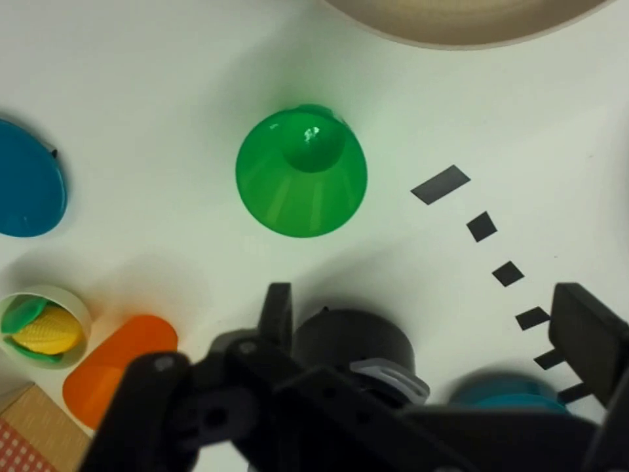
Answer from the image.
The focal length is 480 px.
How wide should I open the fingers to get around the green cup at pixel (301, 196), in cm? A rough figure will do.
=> The green cup at pixel (301, 196): about 9 centimeters.
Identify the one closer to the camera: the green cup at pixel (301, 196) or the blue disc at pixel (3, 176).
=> The green cup, I think.
